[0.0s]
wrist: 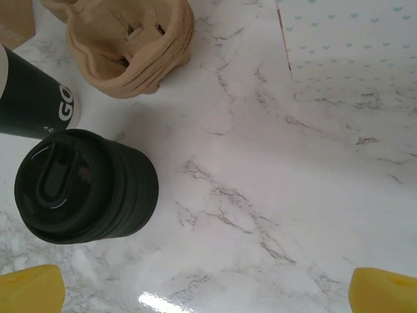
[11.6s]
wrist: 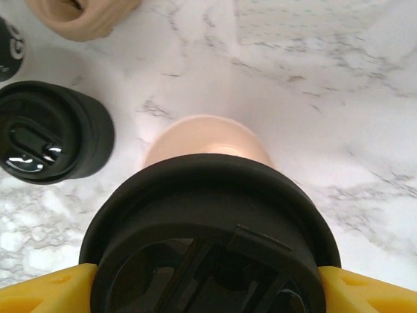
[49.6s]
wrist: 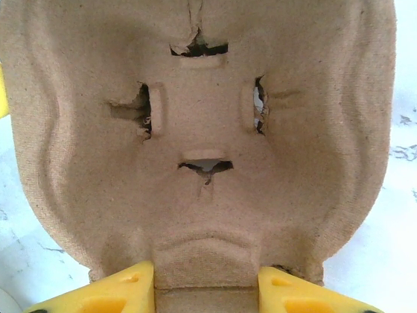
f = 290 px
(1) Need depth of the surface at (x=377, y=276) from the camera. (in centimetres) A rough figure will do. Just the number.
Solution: 14
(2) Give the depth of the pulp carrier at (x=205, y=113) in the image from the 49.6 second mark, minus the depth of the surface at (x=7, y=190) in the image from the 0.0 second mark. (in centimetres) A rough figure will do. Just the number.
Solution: -23
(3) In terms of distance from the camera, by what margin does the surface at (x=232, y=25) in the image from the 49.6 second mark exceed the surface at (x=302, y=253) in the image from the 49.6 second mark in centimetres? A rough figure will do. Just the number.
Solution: 2
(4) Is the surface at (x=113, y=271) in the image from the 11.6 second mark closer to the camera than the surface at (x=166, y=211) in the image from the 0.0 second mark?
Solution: yep
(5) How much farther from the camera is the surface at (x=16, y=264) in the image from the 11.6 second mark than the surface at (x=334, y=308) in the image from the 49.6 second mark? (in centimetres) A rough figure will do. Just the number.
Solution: 26
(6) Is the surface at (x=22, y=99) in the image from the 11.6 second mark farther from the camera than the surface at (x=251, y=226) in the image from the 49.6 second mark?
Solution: yep
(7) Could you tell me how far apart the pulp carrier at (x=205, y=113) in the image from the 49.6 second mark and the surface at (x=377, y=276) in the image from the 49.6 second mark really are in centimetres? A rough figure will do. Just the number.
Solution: 12
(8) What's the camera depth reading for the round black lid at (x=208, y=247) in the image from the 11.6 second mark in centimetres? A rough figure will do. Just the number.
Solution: 8
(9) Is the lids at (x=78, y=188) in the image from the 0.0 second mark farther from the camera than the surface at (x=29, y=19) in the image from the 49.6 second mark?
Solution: yep
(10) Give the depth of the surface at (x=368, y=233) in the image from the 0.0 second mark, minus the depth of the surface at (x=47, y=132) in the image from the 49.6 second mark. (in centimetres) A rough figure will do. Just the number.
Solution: 13
